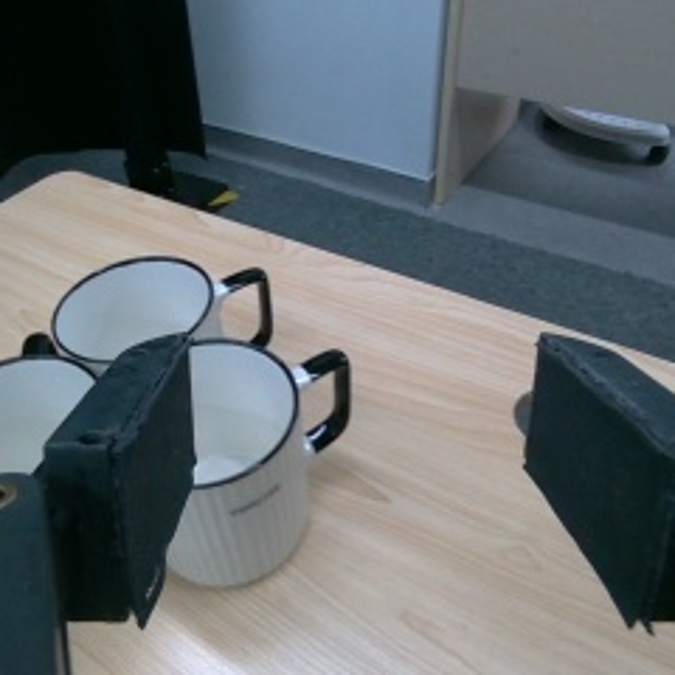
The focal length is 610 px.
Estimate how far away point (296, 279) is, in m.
0.490
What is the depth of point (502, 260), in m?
1.451
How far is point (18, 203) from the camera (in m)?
0.604
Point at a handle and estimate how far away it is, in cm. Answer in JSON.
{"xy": [234, 282], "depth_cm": 36.0}
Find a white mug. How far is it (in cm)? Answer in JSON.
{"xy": [243, 521], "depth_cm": 26.6}
